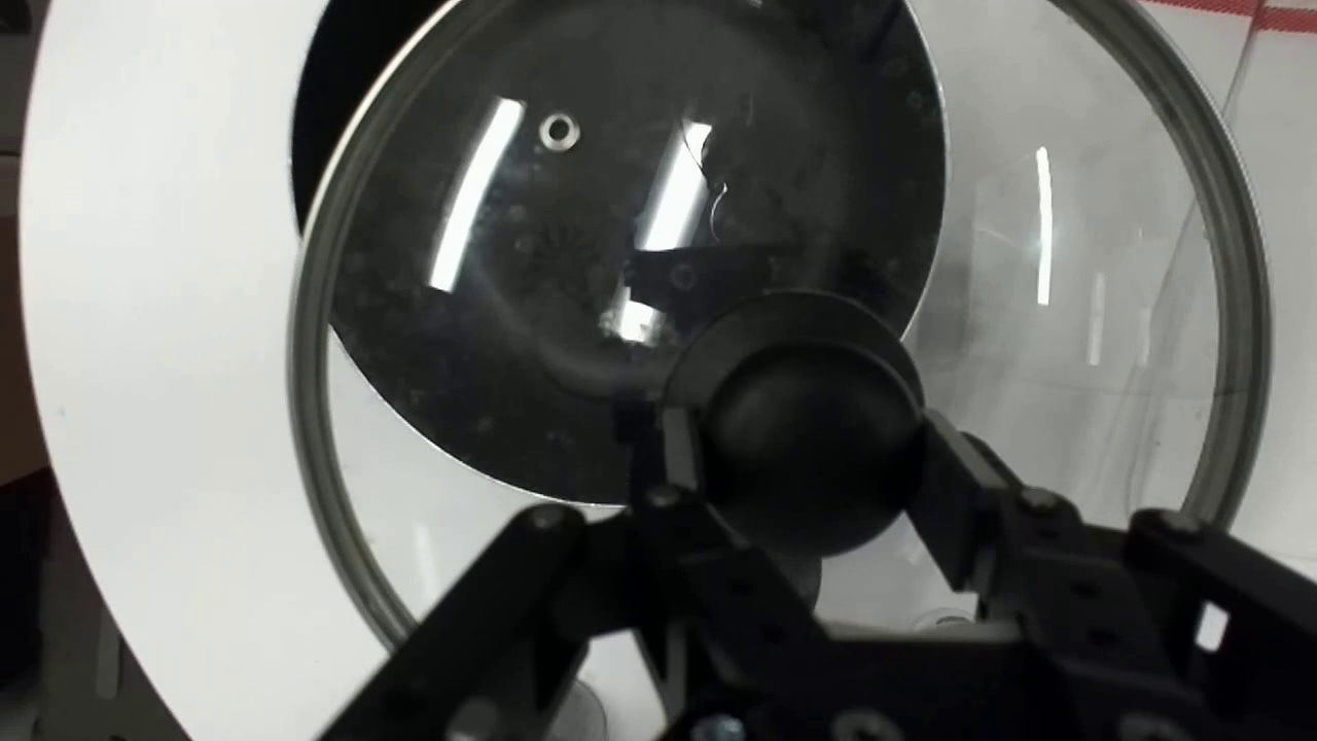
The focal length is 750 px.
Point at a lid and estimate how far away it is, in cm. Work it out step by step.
Location: (619, 166)
Opposite edges: (294, 342), (1251, 202)
Size in the image = √((1251 − 294)² + (342 − 202)²) = 967 px
Physical size ≈ 24.5 cm
Distance from the camera = focal length × physical size ÷ size in the image = 750 × 24.5 ÷ 967 = 19.0 cm
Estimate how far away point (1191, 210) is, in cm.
35.0
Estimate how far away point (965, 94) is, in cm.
34.9
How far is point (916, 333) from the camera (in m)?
0.38
